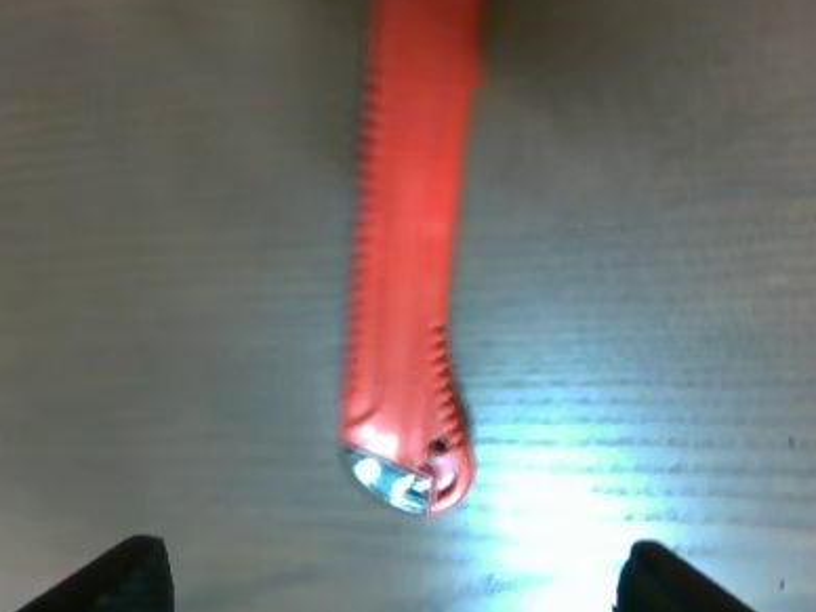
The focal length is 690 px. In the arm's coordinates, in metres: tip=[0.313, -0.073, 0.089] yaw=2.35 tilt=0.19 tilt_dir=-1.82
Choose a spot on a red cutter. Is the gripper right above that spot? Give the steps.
Red cutter: at (406, 425)
Going straight down, the gripper lands at: (422, 353)
Error right in the image: about -0.004 m
Error up in the image: about -0.023 m
Image right, in the arm's axes = (cos(yaw), sin(yaw)) = (cos(2.35), sin(2.35)) = (-0.703, 0.711)
Image up, in the arm's axes = (-sin(yaw), cos(yaw)) = (-0.711, -0.703)
Move = error right * image right + error up * image up = -0.004 * (-0.703, 0.711) + (-0.023) * (-0.711, -0.703) = (0.019, 0.013) m
Goal = tip + move = (0.313, -0.073) + (0.019, 0.013) = (0.332, -0.060) m
Length of the move = sqrt(0.019^2 + 0.013^2) = 0.023 m
Lined up (within 0.02 m)? 0.023 >= 0.02, so no
